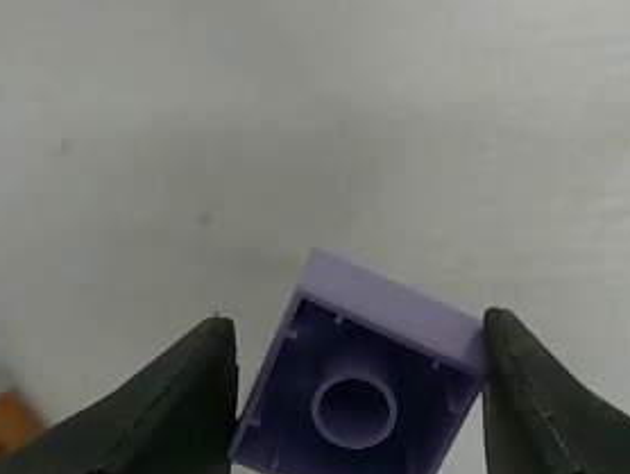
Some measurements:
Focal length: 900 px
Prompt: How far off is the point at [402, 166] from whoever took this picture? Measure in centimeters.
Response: 19.4

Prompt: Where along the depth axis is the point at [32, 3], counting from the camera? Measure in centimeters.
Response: 19.7

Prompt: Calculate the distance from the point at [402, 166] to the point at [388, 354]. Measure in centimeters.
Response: 6.4

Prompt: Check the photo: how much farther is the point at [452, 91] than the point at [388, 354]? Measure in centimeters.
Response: 4.9

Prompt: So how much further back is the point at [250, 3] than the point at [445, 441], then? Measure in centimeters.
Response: 5.3

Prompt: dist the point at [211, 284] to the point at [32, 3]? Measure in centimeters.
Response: 7.2

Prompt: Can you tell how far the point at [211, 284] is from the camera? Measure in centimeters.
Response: 20.7

